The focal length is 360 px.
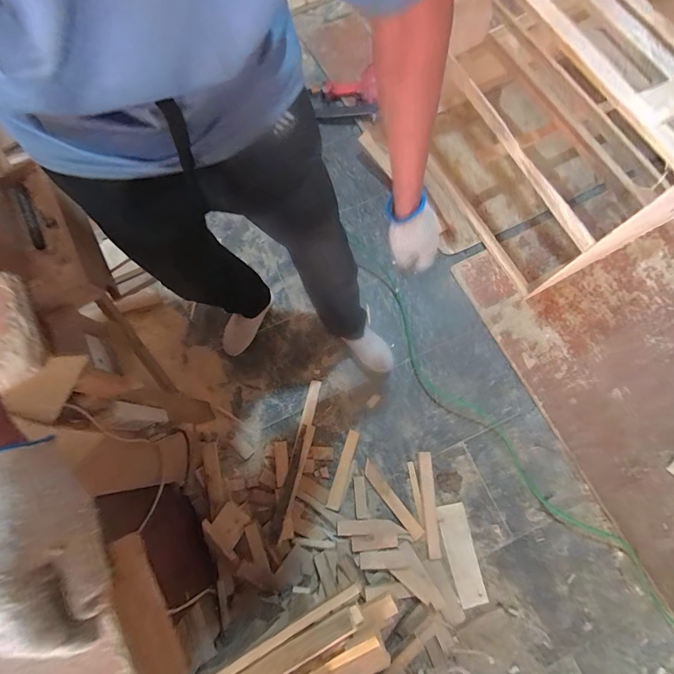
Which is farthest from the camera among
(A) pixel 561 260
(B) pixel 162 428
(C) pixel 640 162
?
(A) pixel 561 260

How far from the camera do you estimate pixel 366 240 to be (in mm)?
1282

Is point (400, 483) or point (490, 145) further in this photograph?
point (490, 145)

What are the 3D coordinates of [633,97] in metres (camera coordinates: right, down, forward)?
(0.558, -0.451, 0.676)

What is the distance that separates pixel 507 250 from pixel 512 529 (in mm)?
890

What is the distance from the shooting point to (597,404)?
1.108m

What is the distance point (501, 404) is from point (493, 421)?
0.198ft

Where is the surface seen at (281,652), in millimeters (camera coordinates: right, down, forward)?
(-109, 622, 708)

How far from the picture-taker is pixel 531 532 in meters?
1.024

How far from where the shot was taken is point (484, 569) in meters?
1.000

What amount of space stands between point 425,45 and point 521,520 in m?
1.150

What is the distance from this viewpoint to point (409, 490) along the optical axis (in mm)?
1054

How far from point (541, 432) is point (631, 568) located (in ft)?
1.312

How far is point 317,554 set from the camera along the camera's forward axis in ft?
3.263

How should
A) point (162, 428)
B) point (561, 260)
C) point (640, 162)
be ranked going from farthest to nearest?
point (561, 260), point (640, 162), point (162, 428)

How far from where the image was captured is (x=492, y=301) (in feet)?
3.951

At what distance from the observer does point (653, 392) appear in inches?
43.88

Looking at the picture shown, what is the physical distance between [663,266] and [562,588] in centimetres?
109.7

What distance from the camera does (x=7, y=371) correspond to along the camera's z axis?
375mm

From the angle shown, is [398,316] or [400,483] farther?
[398,316]

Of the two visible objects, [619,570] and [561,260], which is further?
[561,260]

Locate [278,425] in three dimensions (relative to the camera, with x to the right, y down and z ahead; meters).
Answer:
(-0.182, 0.272, 1.107)

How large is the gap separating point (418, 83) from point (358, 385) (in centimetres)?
86.6
